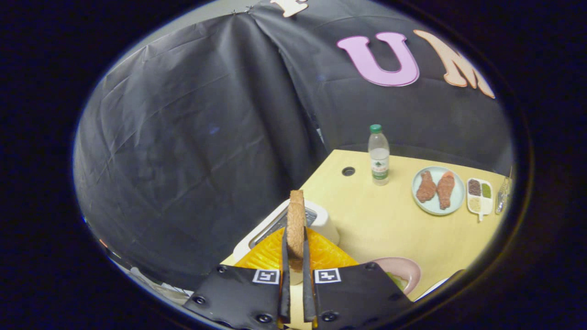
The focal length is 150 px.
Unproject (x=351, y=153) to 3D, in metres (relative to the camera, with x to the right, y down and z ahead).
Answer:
(0.255, -0.096, 0.680)

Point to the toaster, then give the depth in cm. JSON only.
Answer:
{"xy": [321, 220], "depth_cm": 25.5}

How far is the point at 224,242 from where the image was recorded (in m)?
0.628

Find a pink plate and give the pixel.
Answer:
[410,268]

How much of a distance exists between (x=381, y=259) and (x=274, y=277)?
0.986 ft

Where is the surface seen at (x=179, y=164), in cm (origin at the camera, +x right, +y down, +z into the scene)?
(-46.4, -3.0, 46.2)

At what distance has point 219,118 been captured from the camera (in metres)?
0.518

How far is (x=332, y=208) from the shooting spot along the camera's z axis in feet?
1.499

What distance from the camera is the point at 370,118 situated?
565 mm

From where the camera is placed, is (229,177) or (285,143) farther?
(285,143)

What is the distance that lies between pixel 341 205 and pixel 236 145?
0.487 m

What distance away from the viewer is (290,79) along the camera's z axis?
610 millimetres

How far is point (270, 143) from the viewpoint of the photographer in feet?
2.223

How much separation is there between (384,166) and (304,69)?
0.598 m

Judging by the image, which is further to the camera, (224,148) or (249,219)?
(249,219)

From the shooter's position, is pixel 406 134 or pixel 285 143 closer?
pixel 406 134

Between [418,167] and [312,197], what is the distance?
43.2 centimetres

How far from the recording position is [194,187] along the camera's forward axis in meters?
0.514

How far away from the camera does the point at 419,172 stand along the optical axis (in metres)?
0.379
